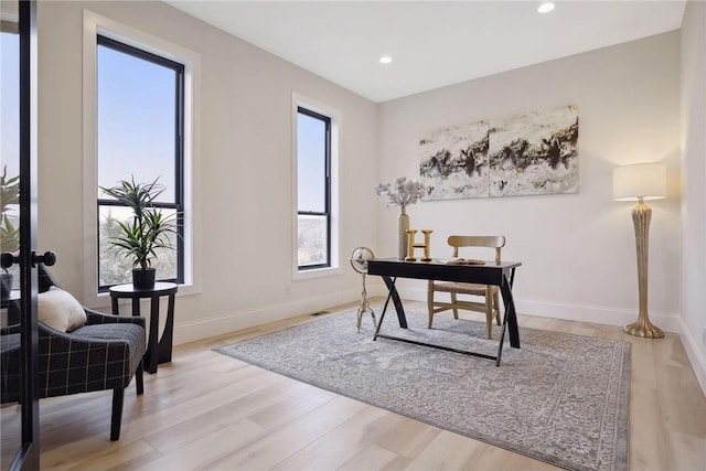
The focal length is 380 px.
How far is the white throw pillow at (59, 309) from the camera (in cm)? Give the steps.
Opposite edges: (37, 313), (86, 313)
Physical size ~ 24.7 cm
Apparent size = 86 - 37 = 49 px
Distance from the camera = focal length * physical size / apparent size = 380 * 24.7 / 49 = 191.6 cm
